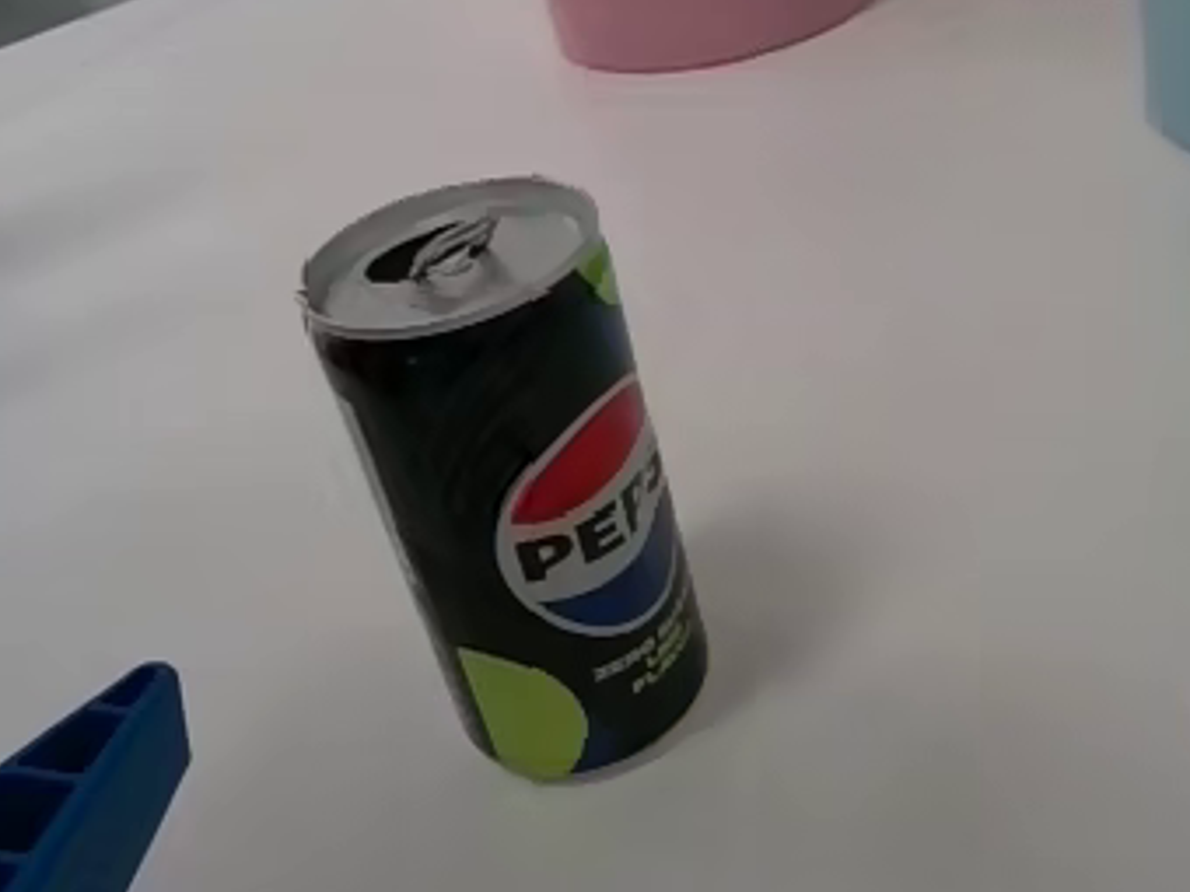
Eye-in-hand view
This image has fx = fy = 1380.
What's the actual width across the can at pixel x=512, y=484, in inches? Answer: Around 1.9 in
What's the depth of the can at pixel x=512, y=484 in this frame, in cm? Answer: Around 22.3 cm
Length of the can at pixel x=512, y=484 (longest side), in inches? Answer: Around 4.4 in
